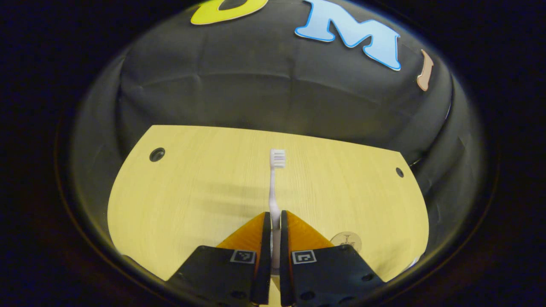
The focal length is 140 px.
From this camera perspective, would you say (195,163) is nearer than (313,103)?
Yes

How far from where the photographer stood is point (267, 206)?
295 mm

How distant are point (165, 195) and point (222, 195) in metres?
0.158

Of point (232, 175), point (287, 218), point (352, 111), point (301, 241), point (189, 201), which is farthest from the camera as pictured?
point (352, 111)

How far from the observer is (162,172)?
0.288m

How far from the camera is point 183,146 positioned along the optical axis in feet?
1.193

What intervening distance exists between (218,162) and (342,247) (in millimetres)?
352

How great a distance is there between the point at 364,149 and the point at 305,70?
431 millimetres

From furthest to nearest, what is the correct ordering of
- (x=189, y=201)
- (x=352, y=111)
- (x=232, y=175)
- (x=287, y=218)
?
(x=352, y=111) → (x=232, y=175) → (x=189, y=201) → (x=287, y=218)

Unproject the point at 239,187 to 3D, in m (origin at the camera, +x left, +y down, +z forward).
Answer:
(0.081, 0.087, 0.314)

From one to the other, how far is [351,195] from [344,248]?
0.342 m

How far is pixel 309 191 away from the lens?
0.341 m

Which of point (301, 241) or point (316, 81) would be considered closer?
point (301, 241)

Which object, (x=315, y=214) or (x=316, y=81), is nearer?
(x=315, y=214)

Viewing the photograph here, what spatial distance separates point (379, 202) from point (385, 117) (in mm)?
396

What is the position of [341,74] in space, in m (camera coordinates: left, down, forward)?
(-0.229, -0.314, 0.342)

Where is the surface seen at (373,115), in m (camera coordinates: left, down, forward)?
(-0.406, -0.185, 0.422)

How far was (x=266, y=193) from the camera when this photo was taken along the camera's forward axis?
1.041 ft

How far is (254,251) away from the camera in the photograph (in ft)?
0.223

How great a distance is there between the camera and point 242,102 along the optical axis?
43.7 cm

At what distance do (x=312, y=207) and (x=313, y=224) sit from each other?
4.8 centimetres

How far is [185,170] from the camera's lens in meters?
0.312

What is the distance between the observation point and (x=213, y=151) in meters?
0.374
